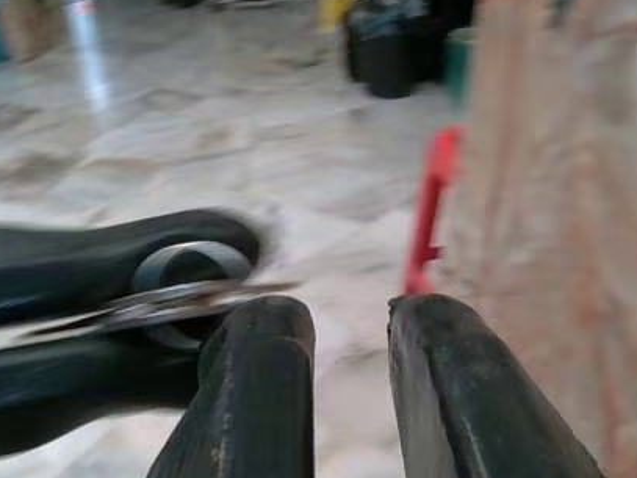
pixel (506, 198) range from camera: 705 millimeters
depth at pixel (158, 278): 101 millimeters
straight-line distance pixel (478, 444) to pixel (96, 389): 65 millimeters
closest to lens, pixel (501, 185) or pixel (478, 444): pixel (478, 444)
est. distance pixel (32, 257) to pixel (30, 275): 3 millimeters
